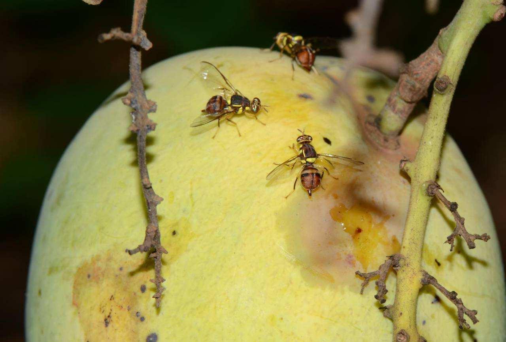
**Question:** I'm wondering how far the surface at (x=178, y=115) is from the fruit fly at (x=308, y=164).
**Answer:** My estimate is 0.8 inches.

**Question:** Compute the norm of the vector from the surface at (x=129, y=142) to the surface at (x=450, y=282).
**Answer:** It's about 1.9 inches.

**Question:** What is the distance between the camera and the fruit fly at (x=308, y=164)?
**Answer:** Maybe 4.3 inches.

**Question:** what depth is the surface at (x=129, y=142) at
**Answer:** Approximately 4.7 inches.

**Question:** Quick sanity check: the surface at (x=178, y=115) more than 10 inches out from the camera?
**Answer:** no

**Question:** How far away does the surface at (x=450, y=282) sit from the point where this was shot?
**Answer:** It's about 4.4 inches away.

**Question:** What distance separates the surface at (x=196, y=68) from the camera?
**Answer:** About 5.0 inches from the camera.

